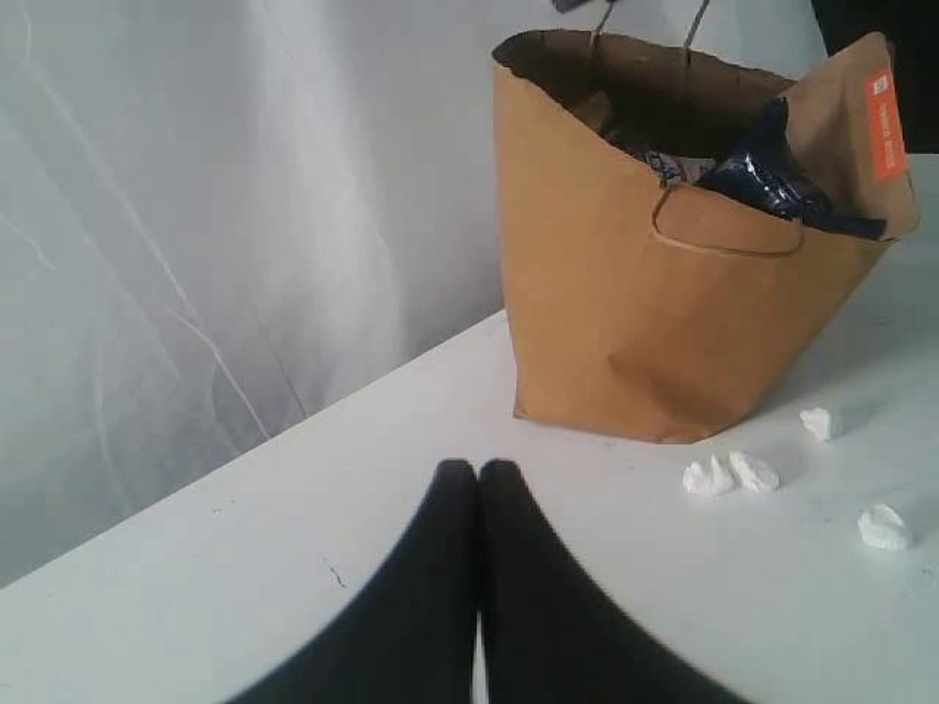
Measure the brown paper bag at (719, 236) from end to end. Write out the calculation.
Real size ≈ 25.0 cm
Edges: (503, 236), (898, 236)
Size in the image = 898 - 503 = 395 px
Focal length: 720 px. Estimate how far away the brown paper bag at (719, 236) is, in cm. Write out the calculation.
Distance = focal length * real size / size in the image = 720 * 25.0 / 395 = 45.6 cm
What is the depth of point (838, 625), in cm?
34.0
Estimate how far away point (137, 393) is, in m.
0.744
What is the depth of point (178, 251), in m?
0.730
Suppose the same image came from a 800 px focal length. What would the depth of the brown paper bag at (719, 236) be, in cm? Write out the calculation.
Distance = focal length * real size / size in the image = 800 * 25.0 / 395 = 50.6 cm
